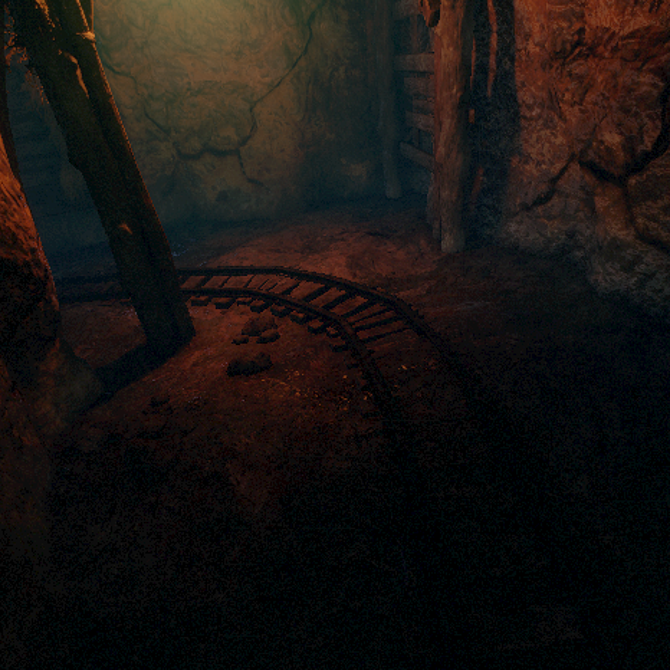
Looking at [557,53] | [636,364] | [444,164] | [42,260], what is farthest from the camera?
[444,164]

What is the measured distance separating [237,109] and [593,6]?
20.8ft

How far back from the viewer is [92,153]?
4364 millimetres

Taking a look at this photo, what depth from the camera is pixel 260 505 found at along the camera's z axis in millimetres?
3250

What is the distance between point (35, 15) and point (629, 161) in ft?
16.6

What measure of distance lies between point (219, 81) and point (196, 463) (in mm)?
7548

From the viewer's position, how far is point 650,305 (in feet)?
15.4

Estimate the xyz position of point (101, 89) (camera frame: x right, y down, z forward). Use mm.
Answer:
(-2112, -2176, 4327)

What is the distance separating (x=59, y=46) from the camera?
13.2 ft

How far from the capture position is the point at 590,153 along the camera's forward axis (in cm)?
475

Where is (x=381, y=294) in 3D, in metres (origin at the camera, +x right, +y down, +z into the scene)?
(0.55, -0.46, 5.60)

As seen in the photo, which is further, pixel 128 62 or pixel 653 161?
pixel 128 62

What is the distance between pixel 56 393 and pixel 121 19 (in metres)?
6.67

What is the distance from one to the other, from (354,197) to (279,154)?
6.00 feet

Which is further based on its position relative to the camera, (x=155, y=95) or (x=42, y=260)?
(x=155, y=95)

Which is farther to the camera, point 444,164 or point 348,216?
point 348,216

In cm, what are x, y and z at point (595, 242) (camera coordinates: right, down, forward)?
(293, -101, 543)

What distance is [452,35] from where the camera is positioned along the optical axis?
18.6 ft

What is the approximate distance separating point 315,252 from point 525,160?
3142 millimetres

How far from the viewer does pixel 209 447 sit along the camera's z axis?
372cm

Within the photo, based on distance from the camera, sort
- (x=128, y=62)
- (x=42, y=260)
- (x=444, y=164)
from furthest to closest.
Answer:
1. (x=128, y=62)
2. (x=444, y=164)
3. (x=42, y=260)

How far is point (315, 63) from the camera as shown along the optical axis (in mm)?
8924

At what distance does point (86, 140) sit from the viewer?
430 centimetres
